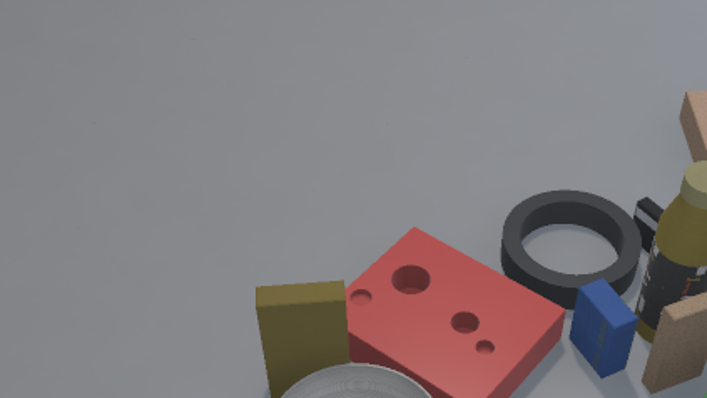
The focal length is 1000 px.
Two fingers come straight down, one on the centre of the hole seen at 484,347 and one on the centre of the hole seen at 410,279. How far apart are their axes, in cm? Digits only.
7.8
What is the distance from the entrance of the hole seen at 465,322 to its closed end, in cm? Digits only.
1.8
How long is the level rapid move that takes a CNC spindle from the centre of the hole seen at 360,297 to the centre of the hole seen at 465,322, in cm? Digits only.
7.5
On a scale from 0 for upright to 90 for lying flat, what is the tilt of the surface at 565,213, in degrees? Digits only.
0
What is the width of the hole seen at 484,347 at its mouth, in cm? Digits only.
1.3
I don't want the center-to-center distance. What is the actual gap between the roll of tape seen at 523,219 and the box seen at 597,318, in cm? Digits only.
1.8
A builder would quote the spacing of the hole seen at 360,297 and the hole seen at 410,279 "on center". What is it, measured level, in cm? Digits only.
3.9
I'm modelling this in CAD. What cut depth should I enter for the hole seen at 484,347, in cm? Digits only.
0.8
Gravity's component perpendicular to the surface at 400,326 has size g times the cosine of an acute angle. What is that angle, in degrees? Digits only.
0
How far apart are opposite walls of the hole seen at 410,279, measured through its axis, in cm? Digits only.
2.8
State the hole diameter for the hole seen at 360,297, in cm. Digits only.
1.6
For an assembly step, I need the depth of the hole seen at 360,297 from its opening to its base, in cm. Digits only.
0.5
